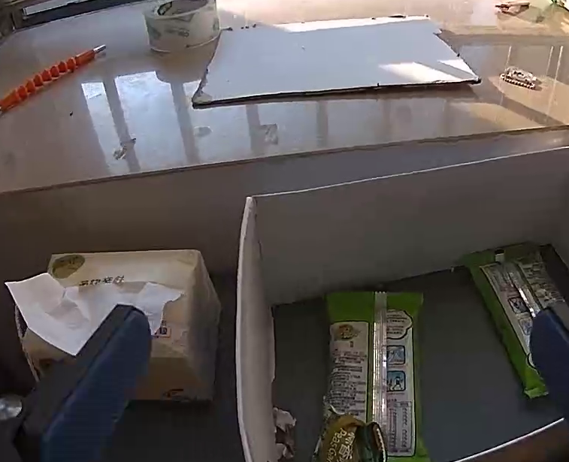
**Question:** Depth to the crumpled green bag seen at (349,451), please.
**Answer:** 28.2 cm.

**Question:** 40 cm — is the surface at (148,297) closer than that to the camera? Return a boolean.
**Answer:** True

**Question:** How far is the crumpled green bag seen at (349,451) from the surface at (300,85)?
**Answer:** 32.2 cm.

**Question:** please estimate depth for the surface at (2,137)
**Answer:** 42.4 cm.

**Question:** Give me the direct distance from the surface at (373,433) to the surface at (385,427).
**Answer:** 1.1 cm.

